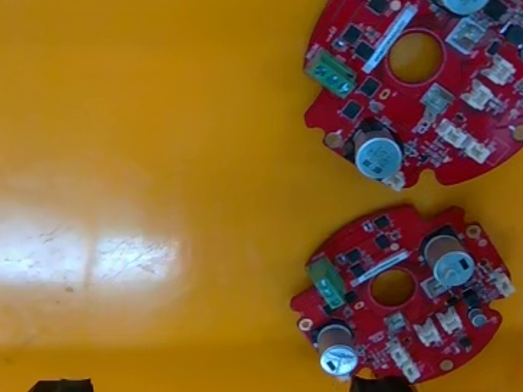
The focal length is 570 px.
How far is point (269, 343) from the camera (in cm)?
26.8
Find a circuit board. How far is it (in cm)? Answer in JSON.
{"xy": [492, 81], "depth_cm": 19.7}
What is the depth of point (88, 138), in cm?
22.0
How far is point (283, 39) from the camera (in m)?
0.206
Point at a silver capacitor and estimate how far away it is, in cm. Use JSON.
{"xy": [447, 260], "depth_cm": 22.4}
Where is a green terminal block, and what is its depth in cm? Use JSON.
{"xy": [325, 68], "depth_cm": 19.2}
